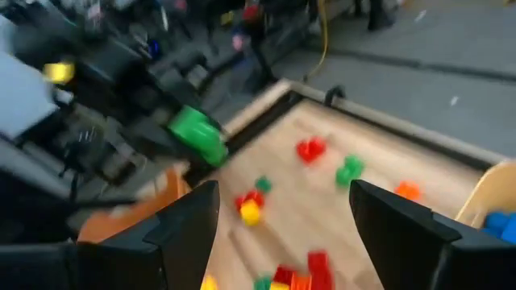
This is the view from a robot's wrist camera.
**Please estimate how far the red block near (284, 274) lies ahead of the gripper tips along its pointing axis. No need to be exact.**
23 centimetres

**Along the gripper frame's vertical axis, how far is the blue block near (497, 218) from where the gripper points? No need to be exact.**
Down by 14 centimetres

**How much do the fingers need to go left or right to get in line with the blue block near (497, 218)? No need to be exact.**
Right by 28 centimetres

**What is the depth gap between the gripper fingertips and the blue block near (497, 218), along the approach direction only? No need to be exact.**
17 centimetres

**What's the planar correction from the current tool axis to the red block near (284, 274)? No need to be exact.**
Right by 2 centimetres, then down by 30 centimetres

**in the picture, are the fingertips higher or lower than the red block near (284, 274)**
Higher

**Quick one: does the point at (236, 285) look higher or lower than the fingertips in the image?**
Lower

